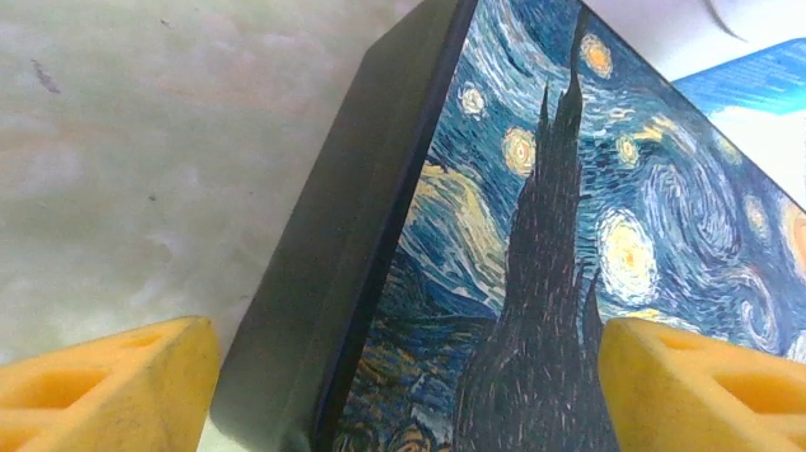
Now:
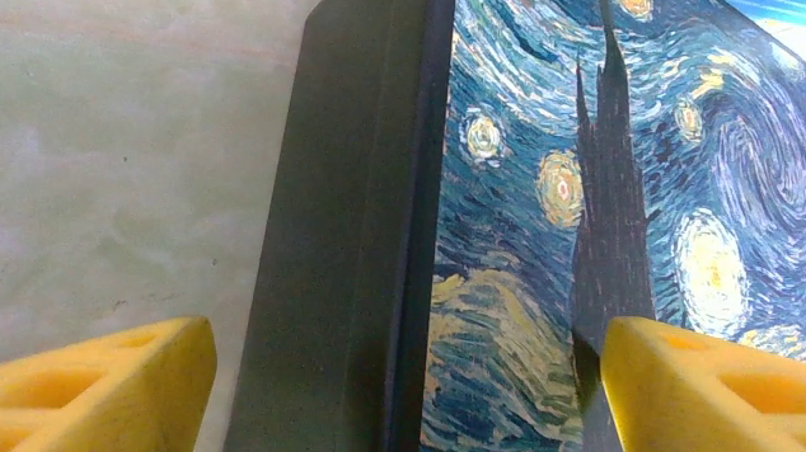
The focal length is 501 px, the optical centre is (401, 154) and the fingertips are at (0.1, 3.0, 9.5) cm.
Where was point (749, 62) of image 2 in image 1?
[688, 134]
